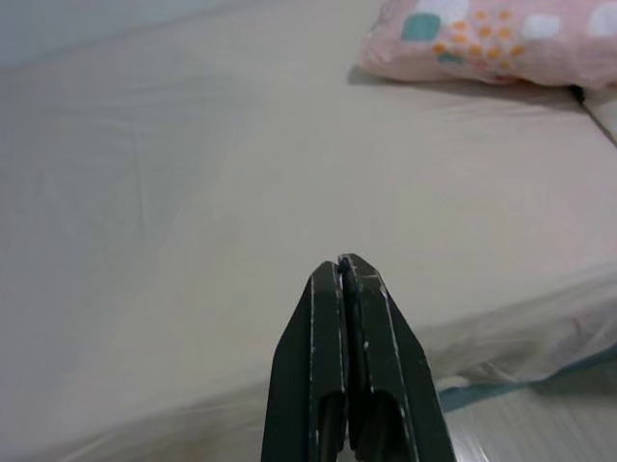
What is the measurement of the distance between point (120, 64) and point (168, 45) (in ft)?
0.351

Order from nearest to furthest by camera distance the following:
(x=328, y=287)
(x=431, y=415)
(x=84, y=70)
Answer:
(x=431, y=415), (x=328, y=287), (x=84, y=70)

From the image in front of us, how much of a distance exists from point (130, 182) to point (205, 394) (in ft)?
1.159

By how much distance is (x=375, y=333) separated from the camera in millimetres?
74

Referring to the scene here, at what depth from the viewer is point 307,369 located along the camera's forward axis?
0.234ft

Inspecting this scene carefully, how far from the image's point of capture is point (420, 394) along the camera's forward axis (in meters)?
0.067

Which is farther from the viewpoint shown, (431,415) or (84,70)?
(84,70)

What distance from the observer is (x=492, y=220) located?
0.451 metres

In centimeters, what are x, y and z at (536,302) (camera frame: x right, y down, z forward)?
(22.4, 7.1, 39.7)

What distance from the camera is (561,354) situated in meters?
0.500

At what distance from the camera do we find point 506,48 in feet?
1.668

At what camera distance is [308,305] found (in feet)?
0.288

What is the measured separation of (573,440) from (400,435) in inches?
33.64

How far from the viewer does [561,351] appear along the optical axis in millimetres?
490

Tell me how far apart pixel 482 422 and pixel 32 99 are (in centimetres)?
108.5

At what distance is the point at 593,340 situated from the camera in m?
0.487

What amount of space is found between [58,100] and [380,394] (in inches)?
36.84

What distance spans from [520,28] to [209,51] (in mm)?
566

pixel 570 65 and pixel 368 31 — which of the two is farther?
pixel 368 31

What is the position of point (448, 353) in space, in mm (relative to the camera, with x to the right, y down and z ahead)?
(142, 128, 415)

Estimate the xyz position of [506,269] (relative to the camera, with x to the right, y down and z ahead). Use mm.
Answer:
(202, 39, 413)

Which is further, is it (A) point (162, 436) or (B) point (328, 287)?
(A) point (162, 436)

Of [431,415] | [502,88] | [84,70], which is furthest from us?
[84,70]
